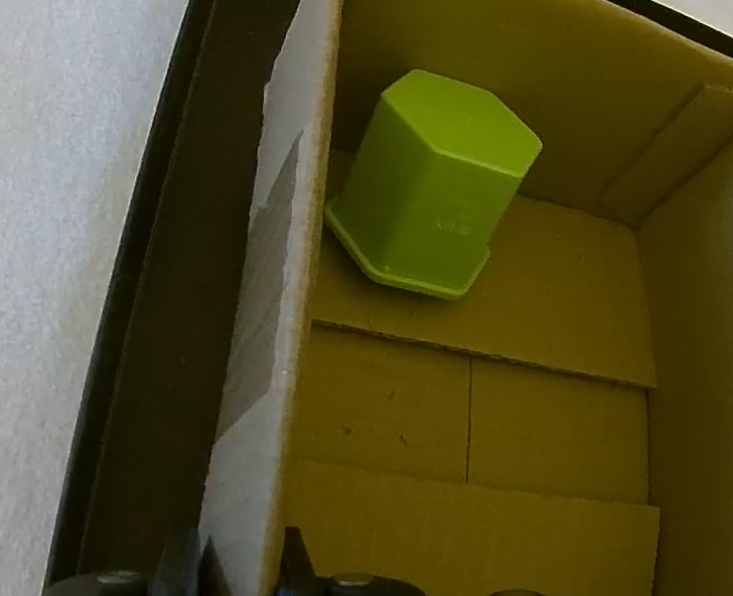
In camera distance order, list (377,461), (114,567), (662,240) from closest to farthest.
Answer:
(114,567)
(377,461)
(662,240)

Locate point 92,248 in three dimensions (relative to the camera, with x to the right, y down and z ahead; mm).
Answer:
(-91, -18, 240)

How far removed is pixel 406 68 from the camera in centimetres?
23.2

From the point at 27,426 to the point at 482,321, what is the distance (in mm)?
153

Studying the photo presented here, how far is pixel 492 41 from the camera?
8.72 inches

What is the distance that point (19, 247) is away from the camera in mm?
233

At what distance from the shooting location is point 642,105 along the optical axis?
23.0 cm

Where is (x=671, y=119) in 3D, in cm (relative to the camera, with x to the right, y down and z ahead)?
(10.3, -6.0, 23.2)

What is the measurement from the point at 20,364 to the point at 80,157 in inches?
3.13

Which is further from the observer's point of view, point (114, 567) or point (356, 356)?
point (356, 356)

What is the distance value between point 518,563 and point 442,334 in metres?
0.08

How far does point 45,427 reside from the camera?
0.21 metres

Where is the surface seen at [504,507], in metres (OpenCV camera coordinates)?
(0.046, 0.066, 0.233)

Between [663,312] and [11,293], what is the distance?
0.758 ft

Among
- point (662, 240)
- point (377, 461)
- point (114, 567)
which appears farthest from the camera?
point (662, 240)

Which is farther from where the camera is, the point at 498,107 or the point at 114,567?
the point at 498,107

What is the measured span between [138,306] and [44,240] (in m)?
0.04

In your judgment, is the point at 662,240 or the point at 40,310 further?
the point at 662,240

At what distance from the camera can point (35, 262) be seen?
0.23 metres

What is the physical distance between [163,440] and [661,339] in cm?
18.1

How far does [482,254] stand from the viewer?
23.5cm

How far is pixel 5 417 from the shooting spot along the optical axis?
210mm

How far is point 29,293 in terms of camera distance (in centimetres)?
22.8
